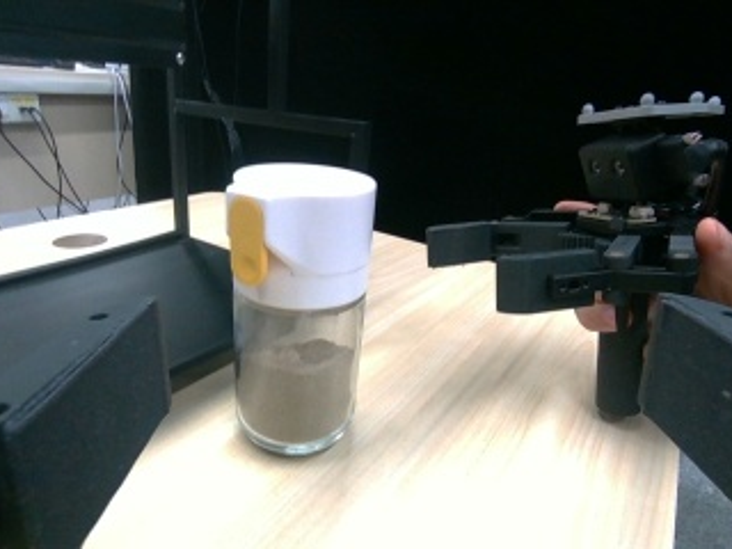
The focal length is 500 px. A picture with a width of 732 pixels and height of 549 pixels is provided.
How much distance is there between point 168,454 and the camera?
0.221 metres

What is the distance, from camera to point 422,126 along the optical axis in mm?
1082

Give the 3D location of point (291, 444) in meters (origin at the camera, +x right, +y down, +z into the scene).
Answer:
(-0.034, 0.077, 0.223)

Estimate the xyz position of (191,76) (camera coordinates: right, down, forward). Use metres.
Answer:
(-0.500, -0.565, 1.412)

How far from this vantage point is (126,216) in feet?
1.809

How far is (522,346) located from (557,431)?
0.091 meters

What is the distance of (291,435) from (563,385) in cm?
17.6

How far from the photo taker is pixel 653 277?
7.79 inches

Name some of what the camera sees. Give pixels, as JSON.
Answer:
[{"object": "jar", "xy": [296, 309]}]

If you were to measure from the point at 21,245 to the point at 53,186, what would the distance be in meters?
1.336

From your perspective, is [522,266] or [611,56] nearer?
[522,266]

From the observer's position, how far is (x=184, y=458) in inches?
8.68

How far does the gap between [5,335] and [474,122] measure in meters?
0.913

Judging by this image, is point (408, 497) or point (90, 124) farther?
point (90, 124)

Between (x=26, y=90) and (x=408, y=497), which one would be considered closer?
(x=408, y=497)

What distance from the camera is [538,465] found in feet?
0.779

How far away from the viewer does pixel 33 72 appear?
4.713 feet

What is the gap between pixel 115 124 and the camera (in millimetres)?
1644
